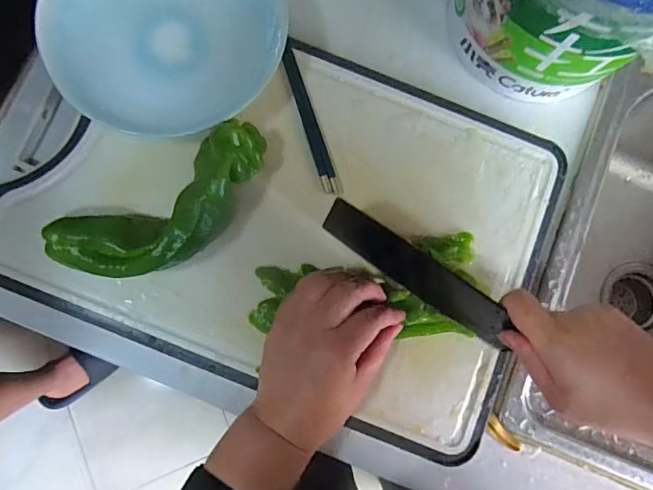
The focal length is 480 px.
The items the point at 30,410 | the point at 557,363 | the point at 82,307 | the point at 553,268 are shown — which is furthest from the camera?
the point at 30,410

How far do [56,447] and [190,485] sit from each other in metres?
1.11

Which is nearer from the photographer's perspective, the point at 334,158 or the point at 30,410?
the point at 334,158

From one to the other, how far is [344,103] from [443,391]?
0.26 metres

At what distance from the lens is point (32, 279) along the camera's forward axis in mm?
395

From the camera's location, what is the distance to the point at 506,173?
0.43m

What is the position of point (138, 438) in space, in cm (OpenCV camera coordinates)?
(-49.6, 50.9, 127.2)

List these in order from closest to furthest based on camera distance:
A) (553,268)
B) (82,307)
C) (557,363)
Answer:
(557,363), (82,307), (553,268)

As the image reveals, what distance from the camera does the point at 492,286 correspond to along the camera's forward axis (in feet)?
1.36

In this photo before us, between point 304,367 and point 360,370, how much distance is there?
0.05 meters

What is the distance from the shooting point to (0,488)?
3.920 feet

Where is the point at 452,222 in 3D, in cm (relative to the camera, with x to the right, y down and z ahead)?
(11.2, -2.0, 42.7)

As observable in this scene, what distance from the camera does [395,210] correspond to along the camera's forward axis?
0.42 m

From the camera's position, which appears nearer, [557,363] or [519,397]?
[557,363]

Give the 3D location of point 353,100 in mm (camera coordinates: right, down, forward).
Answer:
(24, -131, 435)

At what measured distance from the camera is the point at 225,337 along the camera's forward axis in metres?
0.40

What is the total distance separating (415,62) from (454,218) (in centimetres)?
16.2

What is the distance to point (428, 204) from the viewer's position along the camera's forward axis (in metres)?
0.43

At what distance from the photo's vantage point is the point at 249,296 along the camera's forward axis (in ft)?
1.32

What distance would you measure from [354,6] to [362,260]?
9.96 inches

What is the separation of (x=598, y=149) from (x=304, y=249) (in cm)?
29.6

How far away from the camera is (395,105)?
43.6cm
